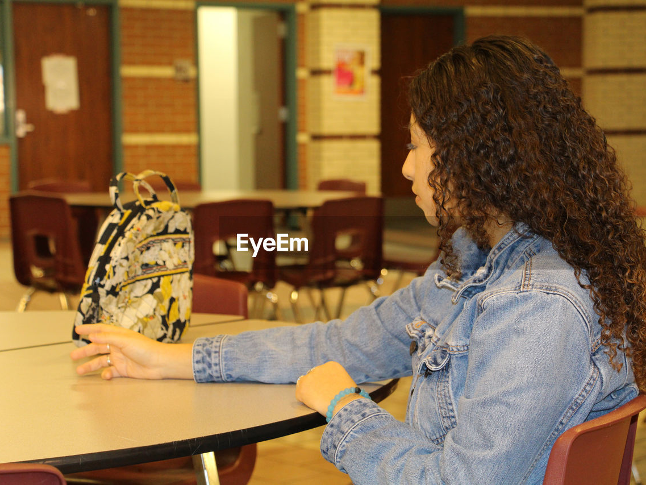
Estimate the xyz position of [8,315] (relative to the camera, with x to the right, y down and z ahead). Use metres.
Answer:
(-0.78, 0.18, 1.93)

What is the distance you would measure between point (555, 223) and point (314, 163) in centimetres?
789

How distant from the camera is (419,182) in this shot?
110 cm

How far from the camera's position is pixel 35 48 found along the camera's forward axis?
26.4ft

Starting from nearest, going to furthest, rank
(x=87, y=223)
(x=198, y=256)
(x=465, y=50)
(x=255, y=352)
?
(x=465, y=50) → (x=255, y=352) → (x=198, y=256) → (x=87, y=223)

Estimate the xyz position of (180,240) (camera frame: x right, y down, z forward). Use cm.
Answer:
(-29, 0, 160)

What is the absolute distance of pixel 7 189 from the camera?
806cm

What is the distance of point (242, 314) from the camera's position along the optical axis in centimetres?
203

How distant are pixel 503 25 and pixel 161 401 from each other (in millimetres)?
9020

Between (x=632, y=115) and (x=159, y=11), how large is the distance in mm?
4973

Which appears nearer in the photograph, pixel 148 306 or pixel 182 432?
pixel 182 432

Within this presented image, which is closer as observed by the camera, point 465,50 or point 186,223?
point 465,50

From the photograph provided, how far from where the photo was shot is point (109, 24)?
327 inches

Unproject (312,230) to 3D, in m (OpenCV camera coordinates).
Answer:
(-0.05, -0.06, 3.93)

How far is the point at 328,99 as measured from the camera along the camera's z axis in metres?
8.62

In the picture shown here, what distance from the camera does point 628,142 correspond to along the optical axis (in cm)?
464

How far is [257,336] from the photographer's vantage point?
1413mm

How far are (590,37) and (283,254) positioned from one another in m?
7.30

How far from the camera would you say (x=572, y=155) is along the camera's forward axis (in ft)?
3.24

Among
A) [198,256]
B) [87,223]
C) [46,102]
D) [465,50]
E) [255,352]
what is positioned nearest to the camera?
[465,50]

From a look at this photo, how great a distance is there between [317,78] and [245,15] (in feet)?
3.72

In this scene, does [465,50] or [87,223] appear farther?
[87,223]

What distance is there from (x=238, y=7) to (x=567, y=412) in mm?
8303
